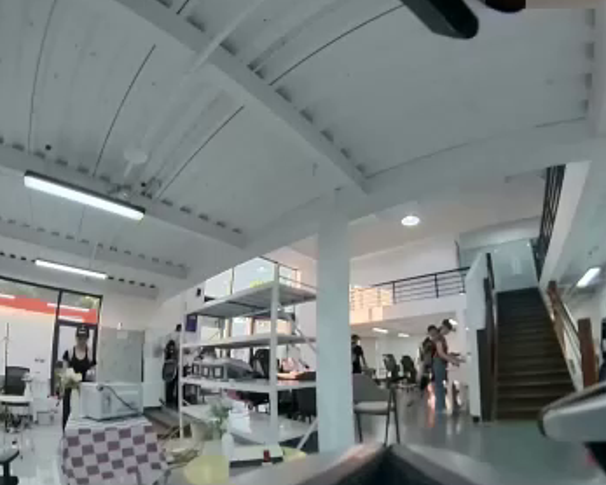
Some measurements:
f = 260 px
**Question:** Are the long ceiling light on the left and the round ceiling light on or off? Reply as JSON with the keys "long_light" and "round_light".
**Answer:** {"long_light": "on", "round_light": "on"}

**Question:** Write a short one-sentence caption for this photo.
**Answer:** A few people stand around a bright, open workspace with metal shelving and a high white ceiling.

**Question:** Is it the case that the surface at (x=215, y=313) is closer to the camera than the pillar @ (x=336, y=335)?
**Answer:** No.

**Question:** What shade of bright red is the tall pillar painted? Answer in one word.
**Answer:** White

**Question:** Which is the more faraway one, the surface at (x=482, y=379) or the surface at (x=240, y=433)? Reply in plain English.
**Answer:** Of the pair the surface at (x=482, y=379) and the surface at (x=240, y=433), the one farther out is the surface at (x=482, y=379).

